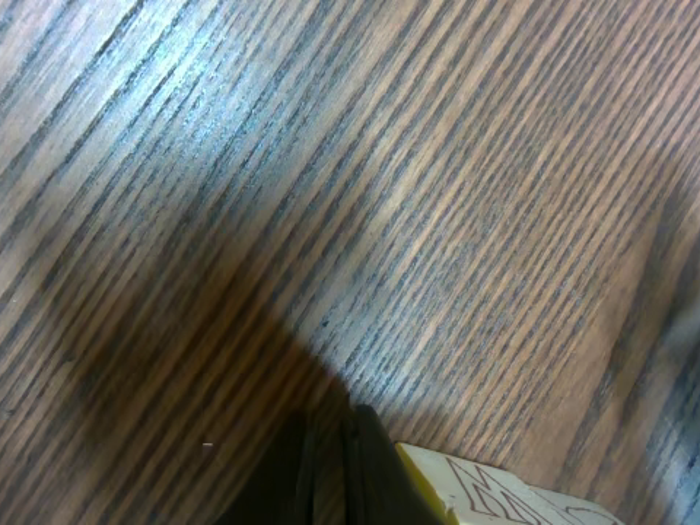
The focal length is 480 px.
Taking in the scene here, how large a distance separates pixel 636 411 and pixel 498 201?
65 mm

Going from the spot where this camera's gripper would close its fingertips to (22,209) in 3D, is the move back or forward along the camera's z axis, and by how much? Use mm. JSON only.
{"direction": "back", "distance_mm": 18}

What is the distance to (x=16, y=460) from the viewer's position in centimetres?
8.1

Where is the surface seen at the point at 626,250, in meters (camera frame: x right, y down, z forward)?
(0.063, -0.003, 0.112)

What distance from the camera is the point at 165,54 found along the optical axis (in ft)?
0.266

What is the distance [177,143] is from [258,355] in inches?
1.67

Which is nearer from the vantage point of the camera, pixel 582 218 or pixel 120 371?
pixel 120 371

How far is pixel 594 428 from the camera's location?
0.381 feet

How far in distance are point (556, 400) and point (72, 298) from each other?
0.105 m

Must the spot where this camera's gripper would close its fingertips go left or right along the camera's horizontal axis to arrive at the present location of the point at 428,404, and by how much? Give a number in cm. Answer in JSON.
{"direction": "right", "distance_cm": 2.3}

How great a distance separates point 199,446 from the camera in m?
0.090

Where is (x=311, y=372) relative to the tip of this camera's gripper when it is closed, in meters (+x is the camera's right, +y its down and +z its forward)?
(-0.001, -0.012, 0.000)

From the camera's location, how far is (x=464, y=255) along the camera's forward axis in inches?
3.99

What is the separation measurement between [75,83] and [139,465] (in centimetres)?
7.0

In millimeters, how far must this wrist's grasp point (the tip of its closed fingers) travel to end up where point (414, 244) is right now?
43

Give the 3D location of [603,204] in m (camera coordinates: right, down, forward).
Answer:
(0.057, -0.013, 0.109)

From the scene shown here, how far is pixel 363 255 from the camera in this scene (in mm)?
95

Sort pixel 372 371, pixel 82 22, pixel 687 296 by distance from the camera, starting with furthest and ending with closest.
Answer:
pixel 687 296, pixel 372 371, pixel 82 22

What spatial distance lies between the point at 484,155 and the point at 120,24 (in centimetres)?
7.3

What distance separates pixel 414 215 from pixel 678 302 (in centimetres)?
7.3

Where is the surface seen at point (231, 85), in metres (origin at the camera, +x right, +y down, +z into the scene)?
(-0.022, -0.032, 0.085)

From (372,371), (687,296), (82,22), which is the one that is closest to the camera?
(82,22)

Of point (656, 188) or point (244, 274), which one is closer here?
point (244, 274)

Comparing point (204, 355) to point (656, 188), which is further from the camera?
point (656, 188)

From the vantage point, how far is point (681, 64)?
11.1cm

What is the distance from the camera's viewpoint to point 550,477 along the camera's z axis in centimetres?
11.5

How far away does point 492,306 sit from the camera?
10.5 cm
